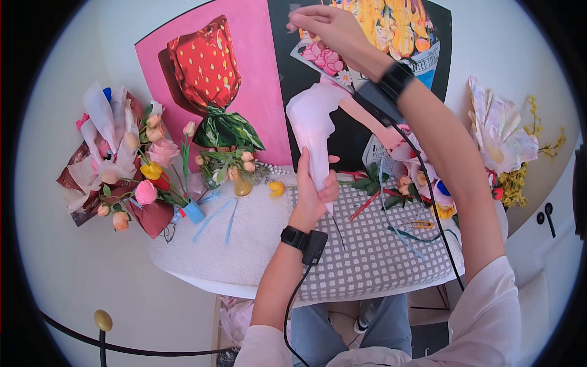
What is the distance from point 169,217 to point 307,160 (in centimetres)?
49.7

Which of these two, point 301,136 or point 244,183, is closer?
point 301,136

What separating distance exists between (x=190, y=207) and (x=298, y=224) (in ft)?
1.03

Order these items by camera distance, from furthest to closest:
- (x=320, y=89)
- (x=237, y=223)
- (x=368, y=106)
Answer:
(x=237, y=223)
(x=320, y=89)
(x=368, y=106)

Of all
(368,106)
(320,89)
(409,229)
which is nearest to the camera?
(368,106)

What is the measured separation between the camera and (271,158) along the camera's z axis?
0.60 metres

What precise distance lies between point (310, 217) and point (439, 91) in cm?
48.1

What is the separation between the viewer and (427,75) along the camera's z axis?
0.33 meters

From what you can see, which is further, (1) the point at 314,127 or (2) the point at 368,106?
(1) the point at 314,127

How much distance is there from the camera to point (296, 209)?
1.242 ft

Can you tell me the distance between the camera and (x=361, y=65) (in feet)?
0.69

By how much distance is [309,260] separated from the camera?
1.120 ft

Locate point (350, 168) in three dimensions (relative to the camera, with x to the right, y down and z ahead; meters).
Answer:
(0.149, -0.072, 0.551)

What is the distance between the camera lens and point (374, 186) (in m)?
0.52

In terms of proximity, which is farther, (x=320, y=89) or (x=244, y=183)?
(x=244, y=183)

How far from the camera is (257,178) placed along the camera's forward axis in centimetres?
54.9

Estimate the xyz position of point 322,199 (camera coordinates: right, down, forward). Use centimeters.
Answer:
(4.5, 1.6, 39.9)

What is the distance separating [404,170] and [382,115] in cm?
39.4

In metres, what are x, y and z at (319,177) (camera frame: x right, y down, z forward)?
(0.039, -0.031, 0.387)

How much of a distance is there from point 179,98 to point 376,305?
100.2cm

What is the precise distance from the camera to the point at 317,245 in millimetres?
343

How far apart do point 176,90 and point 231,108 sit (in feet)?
0.63

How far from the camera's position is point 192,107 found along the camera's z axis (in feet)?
1.47
